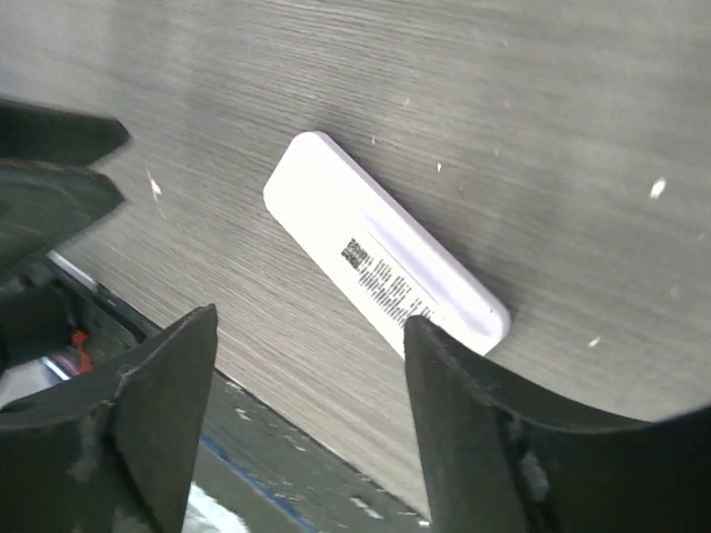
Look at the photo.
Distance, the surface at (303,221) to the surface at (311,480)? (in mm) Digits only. 163
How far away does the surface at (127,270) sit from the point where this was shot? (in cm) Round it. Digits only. 35
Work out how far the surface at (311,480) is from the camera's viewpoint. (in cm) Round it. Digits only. 29
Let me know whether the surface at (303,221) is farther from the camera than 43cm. No.
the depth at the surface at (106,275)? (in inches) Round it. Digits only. 14
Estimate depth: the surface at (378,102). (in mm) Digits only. 221
